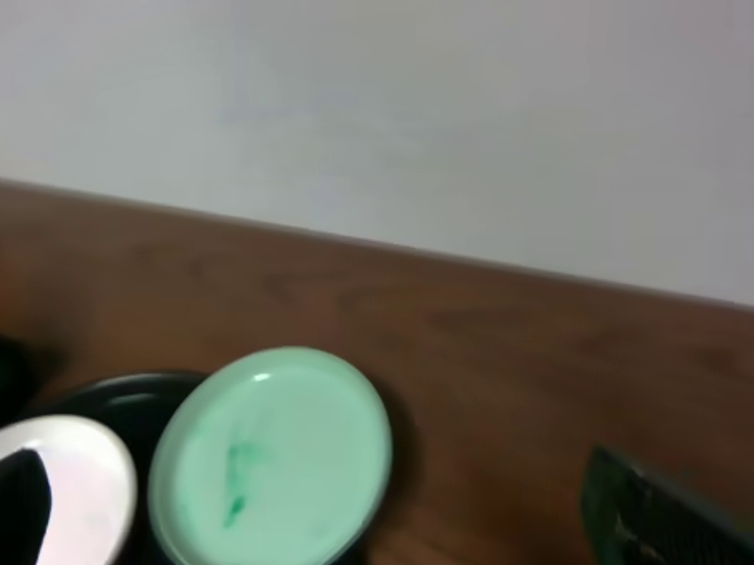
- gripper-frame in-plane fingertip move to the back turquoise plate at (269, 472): 3 cm to the left, 22 cm down.
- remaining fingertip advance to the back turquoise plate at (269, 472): 25 cm.
